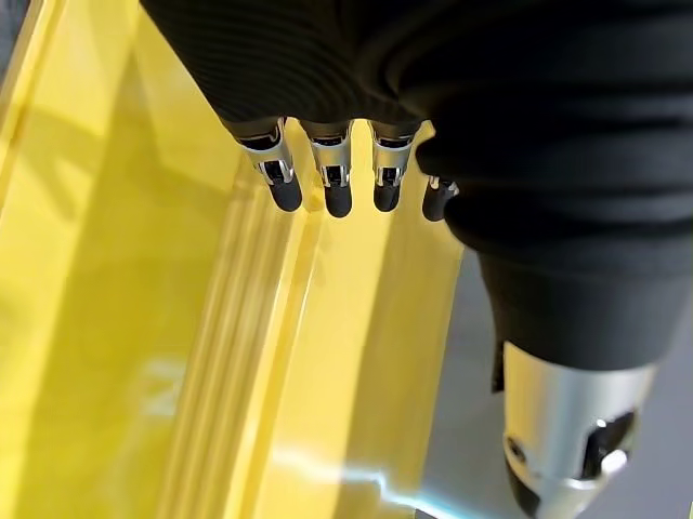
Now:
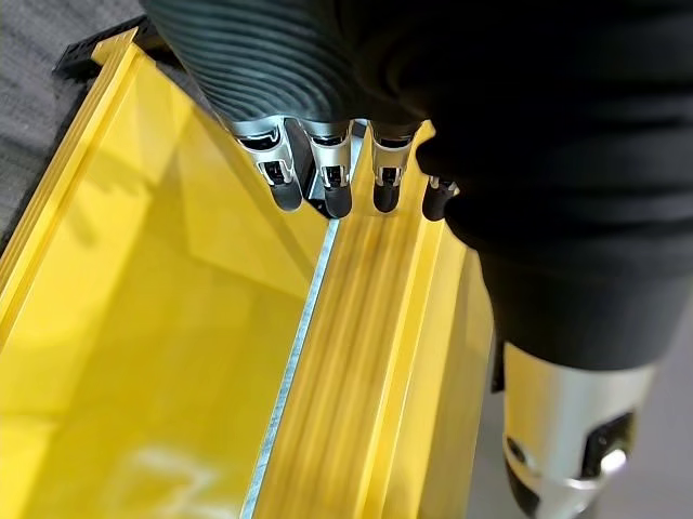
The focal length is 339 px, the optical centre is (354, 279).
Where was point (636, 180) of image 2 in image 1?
on the gripper
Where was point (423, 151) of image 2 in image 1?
on the gripper
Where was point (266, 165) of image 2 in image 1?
on the gripper
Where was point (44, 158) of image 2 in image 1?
out of view
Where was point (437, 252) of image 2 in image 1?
hidden
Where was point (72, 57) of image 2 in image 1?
out of view
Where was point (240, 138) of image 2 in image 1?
on the gripper
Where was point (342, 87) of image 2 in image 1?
on the gripper
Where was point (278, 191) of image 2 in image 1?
on the gripper
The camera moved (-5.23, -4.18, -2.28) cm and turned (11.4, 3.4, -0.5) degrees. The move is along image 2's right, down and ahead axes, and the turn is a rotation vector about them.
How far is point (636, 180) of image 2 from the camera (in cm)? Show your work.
In image 1: it moves with the camera, so can't triangulate
Depth by eye ≈ 4.8 cm
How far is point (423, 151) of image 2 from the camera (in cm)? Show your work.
In image 1: it moves with the camera, so can't triangulate
Depth by eye ≈ 6.8 cm
